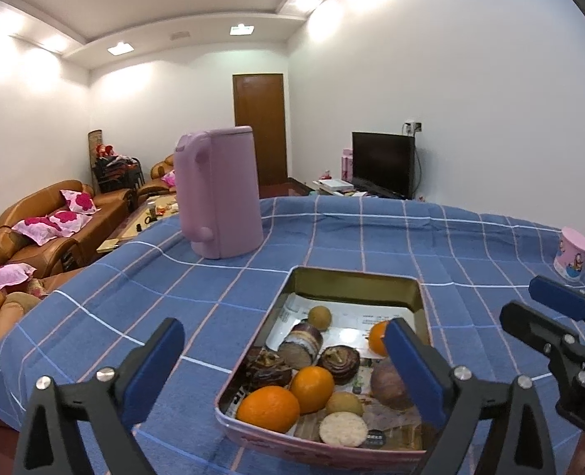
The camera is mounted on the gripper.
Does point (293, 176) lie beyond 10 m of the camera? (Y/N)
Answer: N.
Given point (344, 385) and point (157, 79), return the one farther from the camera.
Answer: Point (157, 79).
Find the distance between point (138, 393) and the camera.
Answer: 0.06 m.
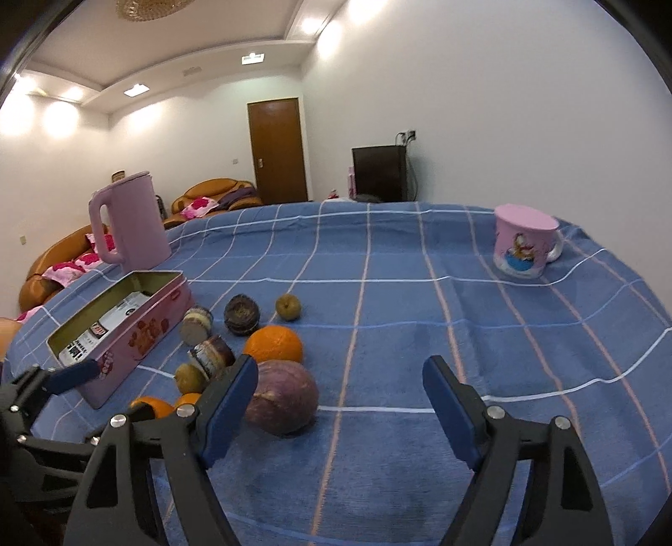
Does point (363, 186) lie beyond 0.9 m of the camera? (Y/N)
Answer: Y.
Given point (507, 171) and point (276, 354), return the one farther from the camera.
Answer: Point (507, 171).
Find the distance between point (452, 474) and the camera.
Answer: 0.11 m.
